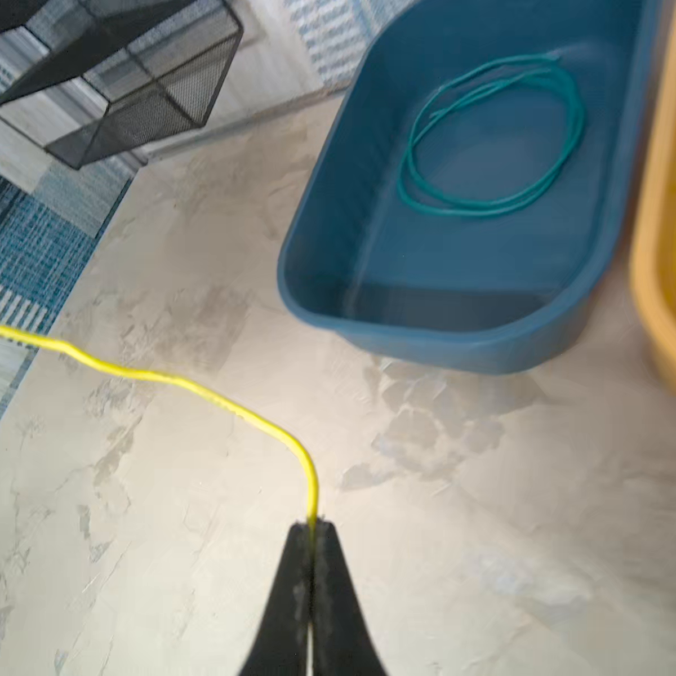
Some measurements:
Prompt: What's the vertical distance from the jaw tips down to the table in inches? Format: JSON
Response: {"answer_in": 4.6}

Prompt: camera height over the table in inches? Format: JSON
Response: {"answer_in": 8.2}

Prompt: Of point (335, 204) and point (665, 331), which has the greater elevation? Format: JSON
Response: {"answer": "point (665, 331)"}

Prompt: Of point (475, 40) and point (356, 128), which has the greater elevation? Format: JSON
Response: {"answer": "point (356, 128)"}

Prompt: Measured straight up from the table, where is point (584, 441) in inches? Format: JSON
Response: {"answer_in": 0.0}

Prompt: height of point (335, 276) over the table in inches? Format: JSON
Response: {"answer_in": 0.9}

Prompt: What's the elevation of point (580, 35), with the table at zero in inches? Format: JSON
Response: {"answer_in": 0.6}

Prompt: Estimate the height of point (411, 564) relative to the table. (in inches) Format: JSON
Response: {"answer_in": 0.0}

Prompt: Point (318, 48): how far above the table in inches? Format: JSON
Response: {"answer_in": 1.1}

